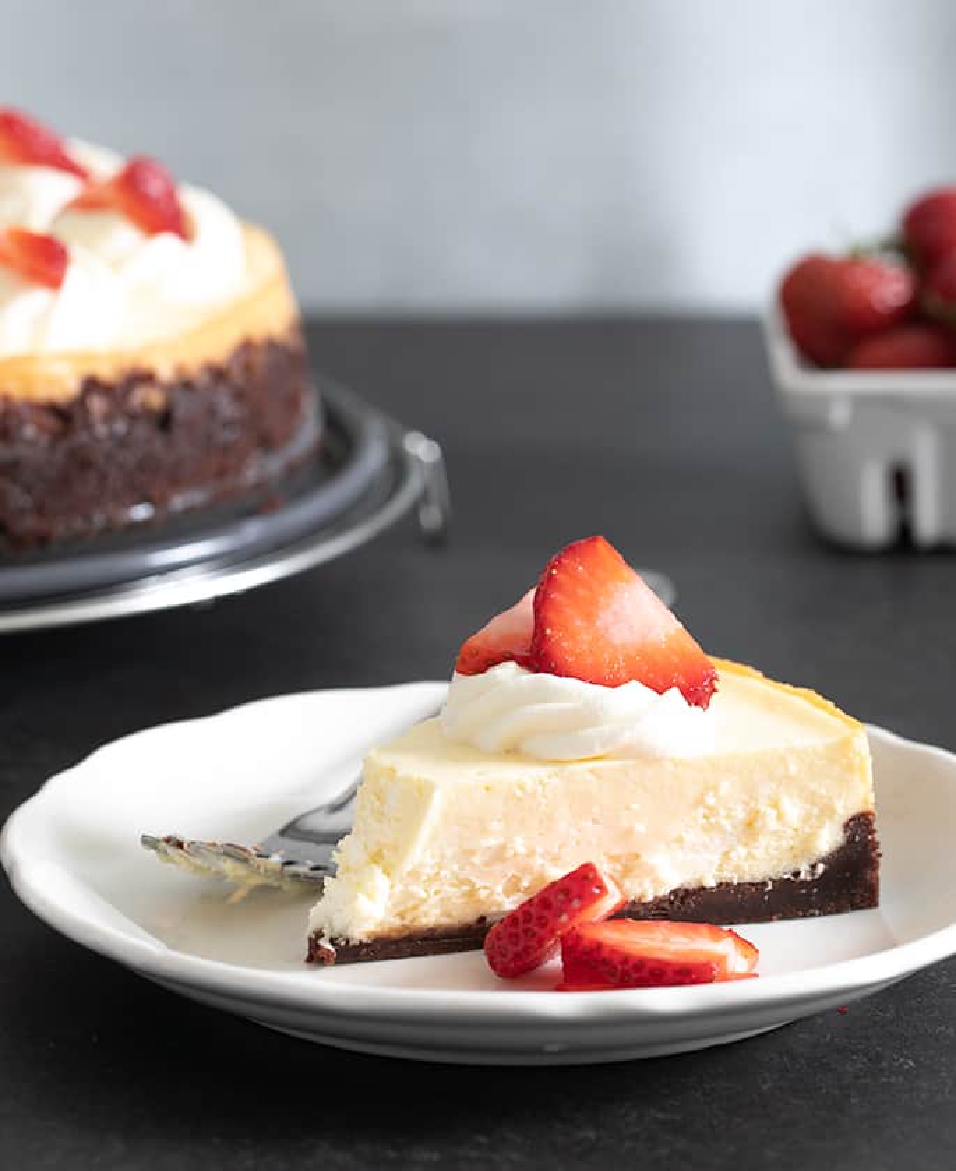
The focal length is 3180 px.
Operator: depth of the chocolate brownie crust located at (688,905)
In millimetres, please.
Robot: Looks like 622 mm.
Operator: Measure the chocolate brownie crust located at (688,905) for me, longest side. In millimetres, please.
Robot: around 112 mm
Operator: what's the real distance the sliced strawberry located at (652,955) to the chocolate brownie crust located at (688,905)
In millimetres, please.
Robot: About 51 mm, straight-line.
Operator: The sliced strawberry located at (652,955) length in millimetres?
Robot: Somewhere around 36 mm.
